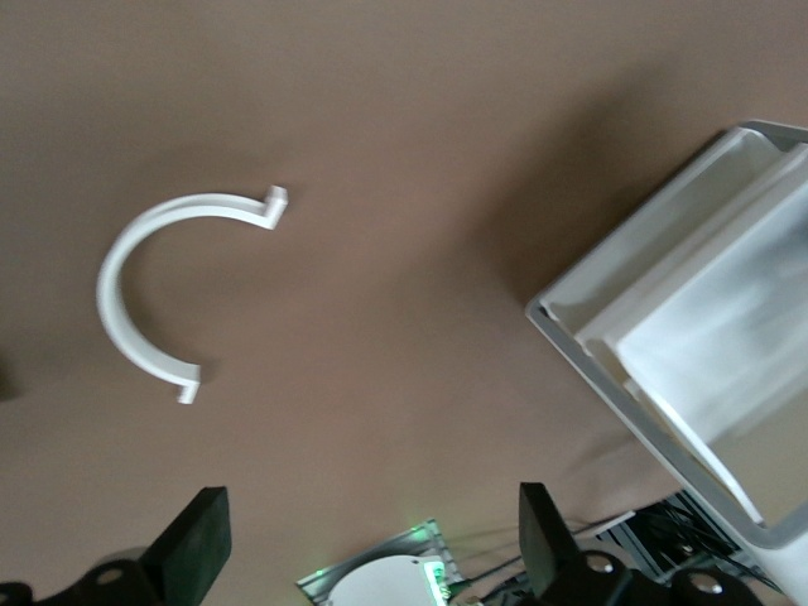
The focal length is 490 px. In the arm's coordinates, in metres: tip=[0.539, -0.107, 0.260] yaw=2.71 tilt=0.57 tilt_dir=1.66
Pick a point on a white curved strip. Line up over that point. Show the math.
White curved strip: pixel (265, 213)
Where the gripper would land: (288, 213)
Offset right in the picture ~ -0.017 m
Offset up in the picture ~ 0.006 m
Picture right, in the arm's axes = (cos(yaw), sin(yaw)) = (cos(2.71), sin(2.71)) = (-0.908, 0.418)
Picture up, in the arm's axes = (-sin(yaw), cos(yaw)) = (-0.418, -0.908)
Move = offset right * picture right + offset up * picture up = -0.017 * (-0.908, 0.418) + 0.006 * (-0.418, -0.908) = (0.013, -0.013) m
New position = tip + move = (0.539, -0.107) + (0.013, -0.013) = (0.552, -0.120) m
Distance to move = sqrt(0.013**2 + (-0.013)**2) = 0.018 m
Lined up to begin with (within 0.02 m)? 0.018 < 0.02, so yes
